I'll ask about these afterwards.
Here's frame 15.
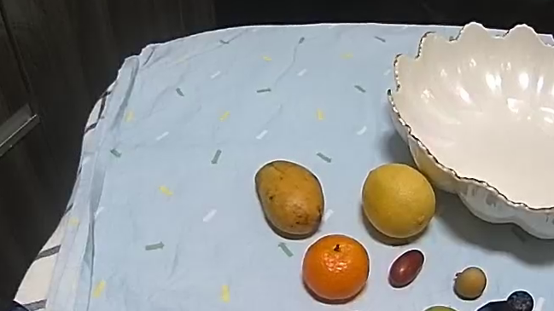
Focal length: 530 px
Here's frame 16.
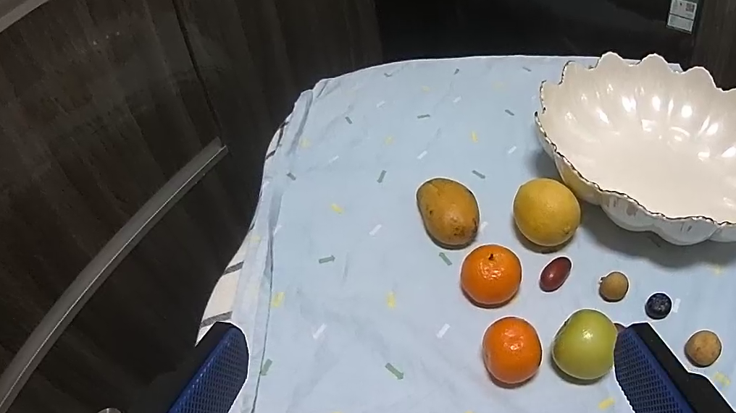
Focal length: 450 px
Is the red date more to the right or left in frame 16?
right
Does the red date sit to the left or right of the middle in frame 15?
right
